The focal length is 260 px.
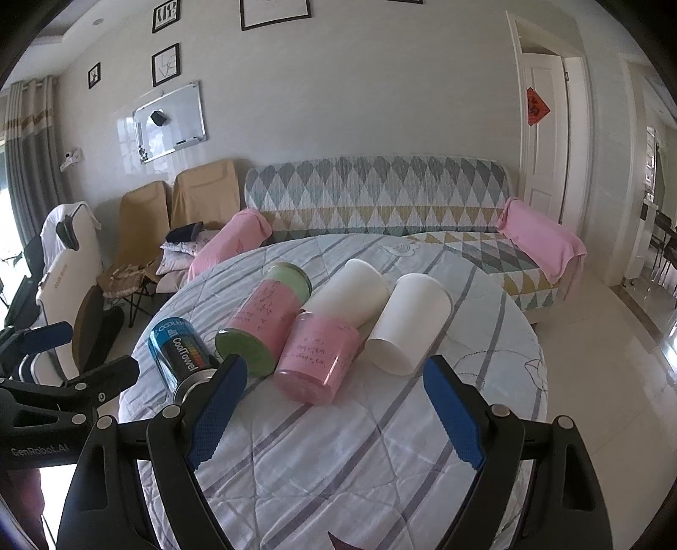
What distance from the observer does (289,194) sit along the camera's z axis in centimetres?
131.8

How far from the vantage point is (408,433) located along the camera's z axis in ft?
0.61

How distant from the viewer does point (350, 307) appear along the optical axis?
270 millimetres

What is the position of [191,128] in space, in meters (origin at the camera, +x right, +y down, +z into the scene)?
(-0.909, -1.027, 1.240)

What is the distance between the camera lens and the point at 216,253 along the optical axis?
2.997ft

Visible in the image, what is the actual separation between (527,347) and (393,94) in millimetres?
1513

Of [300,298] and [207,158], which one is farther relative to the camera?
[207,158]

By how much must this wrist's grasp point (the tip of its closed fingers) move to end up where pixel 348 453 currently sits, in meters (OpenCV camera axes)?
(0.010, 0.093, 0.049)

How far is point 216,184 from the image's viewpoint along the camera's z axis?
54.27 inches

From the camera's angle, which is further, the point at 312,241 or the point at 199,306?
the point at 312,241

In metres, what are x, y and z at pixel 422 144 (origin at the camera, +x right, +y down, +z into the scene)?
(0.529, -0.870, 1.324)

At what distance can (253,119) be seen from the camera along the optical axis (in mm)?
1247

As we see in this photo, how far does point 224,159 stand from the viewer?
137.1cm

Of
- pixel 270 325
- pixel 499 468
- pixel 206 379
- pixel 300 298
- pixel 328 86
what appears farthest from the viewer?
pixel 328 86

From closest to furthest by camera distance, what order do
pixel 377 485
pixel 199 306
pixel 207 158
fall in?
pixel 377 485 → pixel 199 306 → pixel 207 158

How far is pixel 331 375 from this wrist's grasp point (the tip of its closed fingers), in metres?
0.08

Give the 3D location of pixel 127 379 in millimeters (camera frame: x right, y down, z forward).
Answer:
(-118, 51, 108)

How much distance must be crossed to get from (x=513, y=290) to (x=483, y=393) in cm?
95.3

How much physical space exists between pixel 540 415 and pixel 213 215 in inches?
66.58

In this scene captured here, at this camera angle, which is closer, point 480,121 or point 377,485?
point 377,485

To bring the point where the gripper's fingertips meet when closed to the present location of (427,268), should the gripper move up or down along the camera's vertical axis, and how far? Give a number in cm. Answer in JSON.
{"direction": "up", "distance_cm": 7.1}

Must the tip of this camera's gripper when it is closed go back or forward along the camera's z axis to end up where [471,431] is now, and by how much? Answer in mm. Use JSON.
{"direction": "back", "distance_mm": 64}

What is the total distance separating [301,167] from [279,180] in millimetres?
141

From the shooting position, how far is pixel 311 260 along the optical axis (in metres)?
0.45

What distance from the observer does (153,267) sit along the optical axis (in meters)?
1.25

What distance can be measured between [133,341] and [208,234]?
92.7cm

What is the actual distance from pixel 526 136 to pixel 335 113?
1.33 metres
